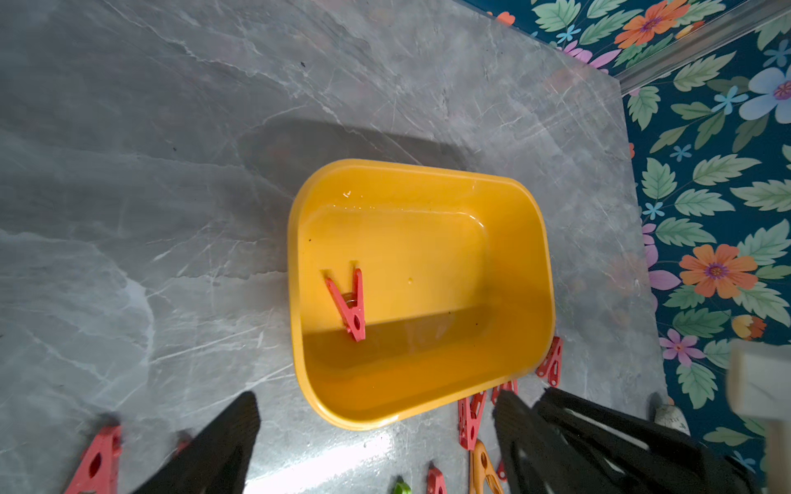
1. If the red plastic clothespin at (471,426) slid straight away from the gripper, which way would it move across this image, right or left?
Right
2. Were the red plastic clothespin dragged directly away from the gripper, would it drift right or left in this view?
Right
